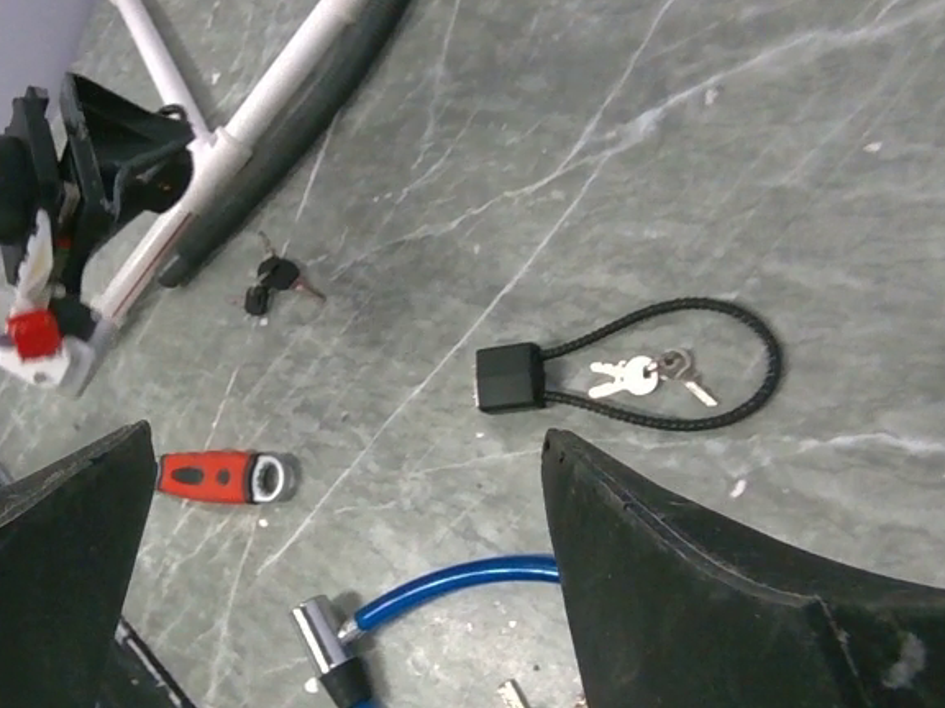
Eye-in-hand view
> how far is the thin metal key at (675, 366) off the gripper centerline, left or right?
right: 14 centimeters
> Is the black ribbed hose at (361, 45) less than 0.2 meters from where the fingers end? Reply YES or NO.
NO
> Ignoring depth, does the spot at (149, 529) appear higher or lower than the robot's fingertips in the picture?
lower
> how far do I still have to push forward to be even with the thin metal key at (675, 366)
13 centimeters
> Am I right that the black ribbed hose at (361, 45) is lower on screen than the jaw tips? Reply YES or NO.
NO
